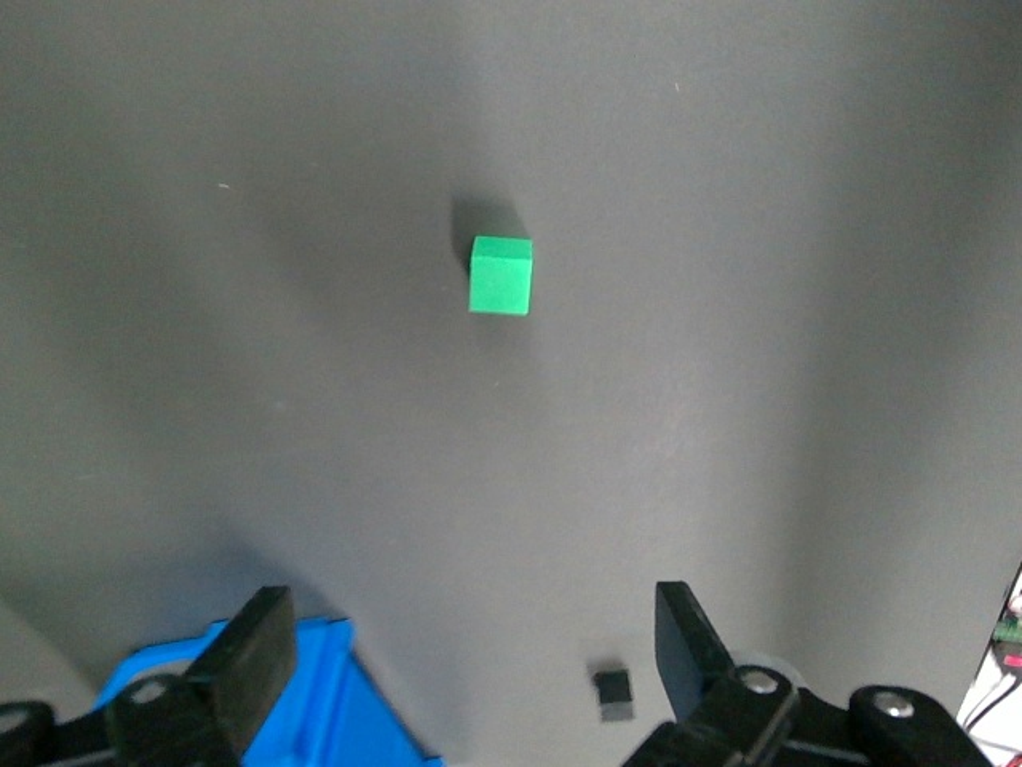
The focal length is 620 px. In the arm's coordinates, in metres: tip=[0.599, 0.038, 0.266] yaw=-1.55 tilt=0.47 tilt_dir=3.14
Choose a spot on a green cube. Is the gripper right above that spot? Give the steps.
Green cube: at (502, 259)
Spot straight below the gripper: (500, 280)
Error right in the image ≈ 0.002 m
Error up in the image ≈ 0.013 m
Image right, in the arm's axes = (cos(yaw), sin(yaw)) = (cos(-1.55), sin(-1.55)) = (0.021, -1.000)
Image up, in the arm's axes = (-sin(yaw), cos(yaw)) = (1.000, 0.021)
Move = error right · image right + error up · image up = 0.002 · (0.021, -1.000) + 0.013 · (1.000, 0.021) = (0.013, -0.002) m
Target = tip + move = (0.599, 0.038) + (0.013, -0.002) = (0.612, 0.036) m
Distance to move = √(0.013² + (-0.002)²) = 0.013 m
Lined up (within 0.02 m)? 0.013 < 0.02, so yes
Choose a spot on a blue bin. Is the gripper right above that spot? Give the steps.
Blue bin: at (331, 719)
Spot straight below the gripper: (500, 280)
Error right in the image ≈ -0.147 m
Error up in the image ≈ -0.355 m
Image right, in the arm's axes = (cos(yaw), sin(yaw)) = (cos(-1.55), sin(-1.55)) = (0.021, -1.000)
Image up, in the arm's axes = (-sin(yaw), cos(yaw)) = (1.000, 0.021)
Move = error right · image right + error up · image up = -0.147 · (0.021, -1.000) + (-0.355) · (1.000, 0.021) = (-0.358, 0.140) m
Target = tip + move = (0.599, 0.038) + (-0.358, 0.140) = (0.241, 0.178) m
Distance to move = √((-0.358)² + 0.140²) = 0.384 m
Lined up (within 0.02 m)? 0.384 ≥ 0.02, so no
